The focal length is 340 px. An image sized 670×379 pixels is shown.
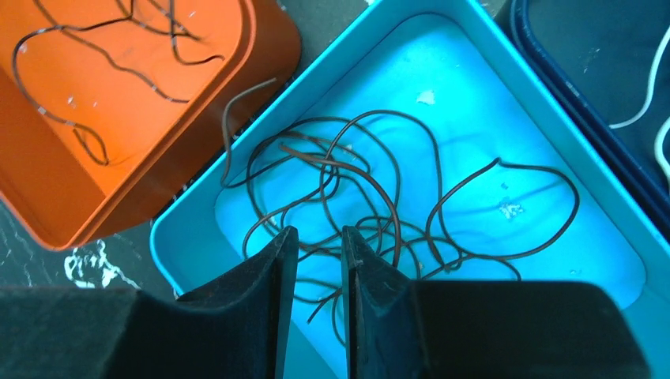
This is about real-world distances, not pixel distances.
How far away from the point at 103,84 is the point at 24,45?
6.9cm

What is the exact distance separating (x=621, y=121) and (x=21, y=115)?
35.7 centimetres

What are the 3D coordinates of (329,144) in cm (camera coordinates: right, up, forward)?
(-0.4, 2.7, 19.0)

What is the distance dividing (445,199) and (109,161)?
0.226 m

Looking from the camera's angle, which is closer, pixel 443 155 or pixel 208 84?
pixel 208 84

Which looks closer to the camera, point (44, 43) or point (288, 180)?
point (288, 180)

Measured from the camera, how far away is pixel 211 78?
5.65 inches

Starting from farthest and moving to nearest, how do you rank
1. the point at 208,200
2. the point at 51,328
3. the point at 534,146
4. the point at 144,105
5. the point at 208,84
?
the point at 144,105 > the point at 208,200 > the point at 534,146 > the point at 208,84 > the point at 51,328

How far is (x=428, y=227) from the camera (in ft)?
0.619

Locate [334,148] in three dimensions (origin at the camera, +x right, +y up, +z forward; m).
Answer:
(-0.001, 0.025, 0.193)

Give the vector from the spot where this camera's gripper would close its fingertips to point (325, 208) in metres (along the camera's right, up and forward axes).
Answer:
(0.002, 0.008, 0.051)

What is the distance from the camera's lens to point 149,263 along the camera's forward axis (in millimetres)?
254

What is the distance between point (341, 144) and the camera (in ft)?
0.628

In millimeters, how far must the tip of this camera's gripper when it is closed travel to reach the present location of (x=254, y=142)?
56

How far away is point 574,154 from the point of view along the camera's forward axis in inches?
5.24

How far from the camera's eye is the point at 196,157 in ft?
0.660

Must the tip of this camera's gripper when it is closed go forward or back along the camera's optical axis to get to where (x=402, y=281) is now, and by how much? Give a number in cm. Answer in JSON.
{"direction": "back", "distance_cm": 6.5}

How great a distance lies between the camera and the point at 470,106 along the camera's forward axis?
0.558 ft

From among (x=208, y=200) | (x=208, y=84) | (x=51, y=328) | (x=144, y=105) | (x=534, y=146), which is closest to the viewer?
(x=51, y=328)

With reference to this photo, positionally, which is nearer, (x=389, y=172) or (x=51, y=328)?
(x=51, y=328)

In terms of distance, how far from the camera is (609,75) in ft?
0.496

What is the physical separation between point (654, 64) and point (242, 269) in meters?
0.162

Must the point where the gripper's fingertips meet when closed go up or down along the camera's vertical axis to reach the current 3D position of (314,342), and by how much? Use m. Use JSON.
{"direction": "down", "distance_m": 0.082}

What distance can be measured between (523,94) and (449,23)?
0.052 meters

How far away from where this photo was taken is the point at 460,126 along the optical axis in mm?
174

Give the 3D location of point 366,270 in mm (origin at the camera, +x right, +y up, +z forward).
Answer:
(8, -21, 92)

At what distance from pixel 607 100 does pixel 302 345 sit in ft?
0.699
